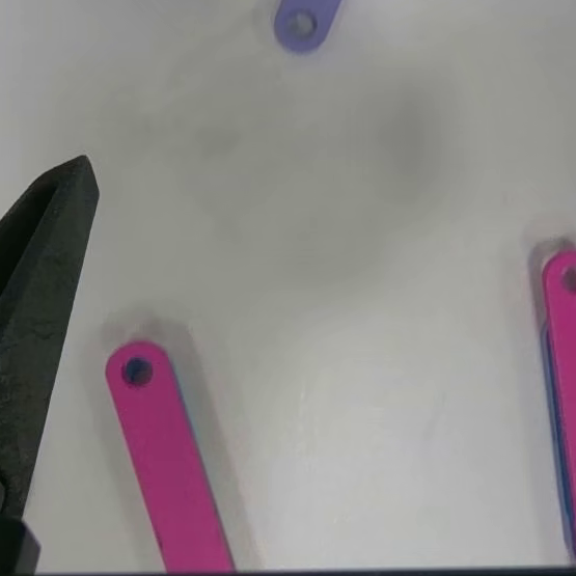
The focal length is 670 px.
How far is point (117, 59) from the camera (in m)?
0.22
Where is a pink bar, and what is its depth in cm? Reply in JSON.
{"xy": [148, 404], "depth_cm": 21.1}
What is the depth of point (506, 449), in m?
0.23
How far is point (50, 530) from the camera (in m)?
0.22
